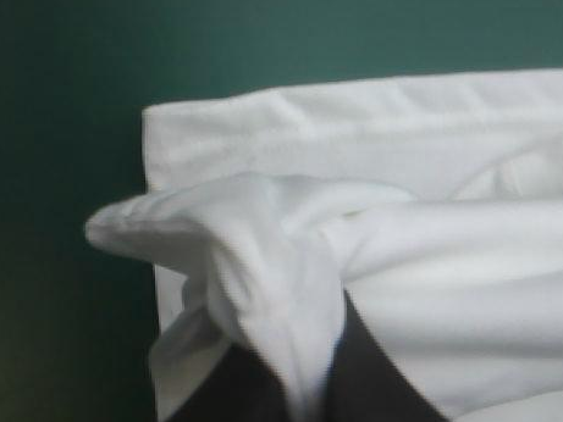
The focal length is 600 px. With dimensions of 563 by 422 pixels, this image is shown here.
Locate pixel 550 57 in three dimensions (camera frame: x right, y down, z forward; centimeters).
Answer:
(10.2, -5.8, 22.5)

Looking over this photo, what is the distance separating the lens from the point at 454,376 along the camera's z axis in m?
0.202

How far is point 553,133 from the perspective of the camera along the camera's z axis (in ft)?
0.723

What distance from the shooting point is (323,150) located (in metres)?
0.213

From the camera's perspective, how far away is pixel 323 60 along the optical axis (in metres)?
0.219

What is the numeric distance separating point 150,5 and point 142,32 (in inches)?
0.40

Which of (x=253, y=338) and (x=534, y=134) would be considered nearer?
(x=253, y=338)

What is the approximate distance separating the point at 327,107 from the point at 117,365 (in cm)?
11.7

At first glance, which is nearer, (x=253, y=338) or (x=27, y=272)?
(x=253, y=338)

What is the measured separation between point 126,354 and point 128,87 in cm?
9.4

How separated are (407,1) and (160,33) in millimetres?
92

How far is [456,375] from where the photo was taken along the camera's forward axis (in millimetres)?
201

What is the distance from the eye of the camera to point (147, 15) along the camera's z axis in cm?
21.3

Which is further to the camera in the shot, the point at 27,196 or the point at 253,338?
the point at 27,196

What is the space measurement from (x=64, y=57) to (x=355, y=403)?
0.177m

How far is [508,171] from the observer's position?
0.713 ft

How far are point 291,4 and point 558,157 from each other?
0.113 metres

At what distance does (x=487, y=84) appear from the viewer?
221 mm

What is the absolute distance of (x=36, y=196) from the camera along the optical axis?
8.39 inches

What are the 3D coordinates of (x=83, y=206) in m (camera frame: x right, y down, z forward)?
(-0.069, -0.002, 0.214)

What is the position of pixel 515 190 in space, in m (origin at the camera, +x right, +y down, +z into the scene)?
(0.085, -0.007, 0.217)
